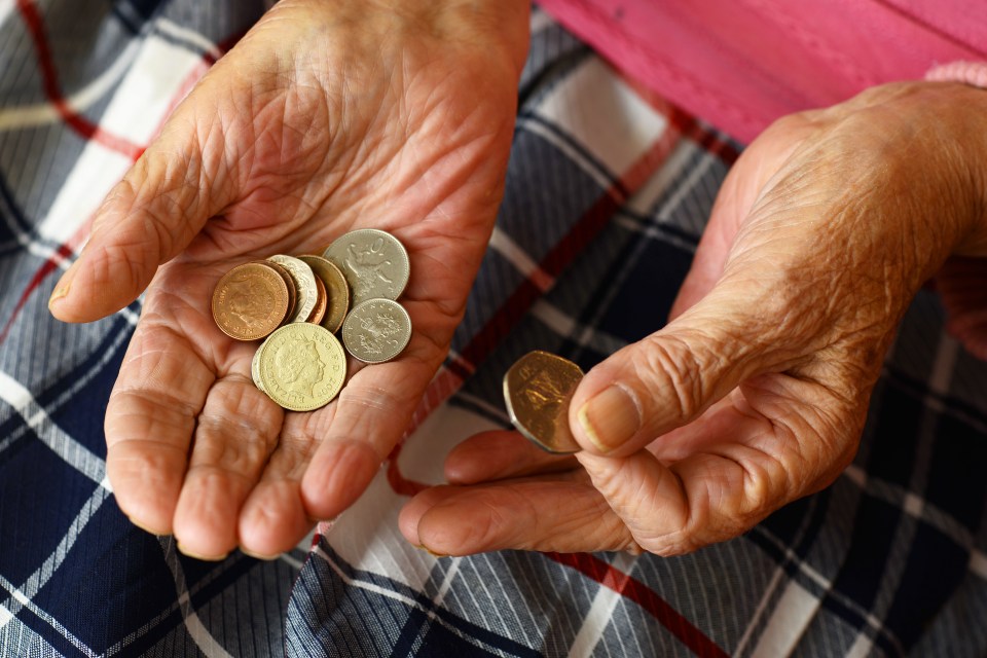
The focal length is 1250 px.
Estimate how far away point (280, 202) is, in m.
0.349
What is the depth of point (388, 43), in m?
0.369
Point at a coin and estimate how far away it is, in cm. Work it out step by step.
Pixel: (543, 399)
Opposite edges: (534, 352), (552, 451)
Size in pixels = sqrt((552 - 534)^2 + (451 - 352)^2) = 101 px
True size: about 2.5 cm
Distance = focal length * true size / size in pixels = 1250 * 2.5 / 101 = 30.9 cm
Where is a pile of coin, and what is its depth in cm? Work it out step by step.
Pixel: (317, 315)
Opposite edges: (236, 339), (409, 273)
Size in pixels = sqrt((409 - 236)^2 + (339 - 273)^2) = 185 px
True size: about 5.0 cm
Distance = focal length * true size / size in pixels = 1250 * 5.0 / 185 = 33.8 cm
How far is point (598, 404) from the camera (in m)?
0.287
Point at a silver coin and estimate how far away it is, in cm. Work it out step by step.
Pixel: (371, 263)
Opposite edges: (335, 241), (405, 285)
Size in pixels = sqrt((405 - 335)^2 + (285 - 241)^2) = 83 px
True size: about 2.3 cm
Distance = focal length * true size / size in pixels = 1250 * 2.3 / 83 = 34.6 cm
